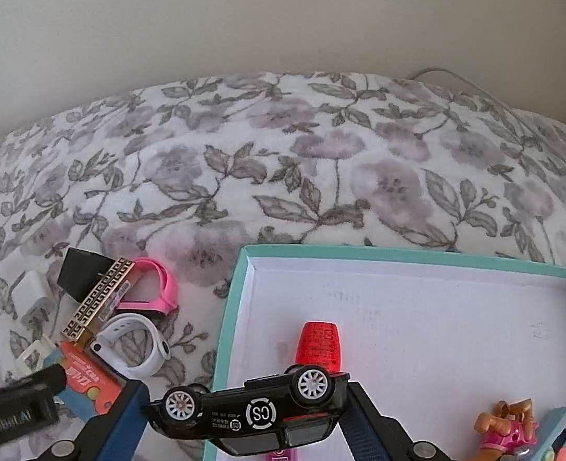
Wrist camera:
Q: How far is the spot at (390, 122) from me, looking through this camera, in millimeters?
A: 319 mm.
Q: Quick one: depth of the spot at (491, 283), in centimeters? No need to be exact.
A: 21 cm.
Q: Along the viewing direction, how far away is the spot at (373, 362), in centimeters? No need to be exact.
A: 19 cm.
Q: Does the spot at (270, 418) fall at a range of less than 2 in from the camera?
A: No.
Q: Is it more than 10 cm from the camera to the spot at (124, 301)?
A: Yes.
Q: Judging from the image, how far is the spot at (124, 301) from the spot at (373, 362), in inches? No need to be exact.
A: 8 in.
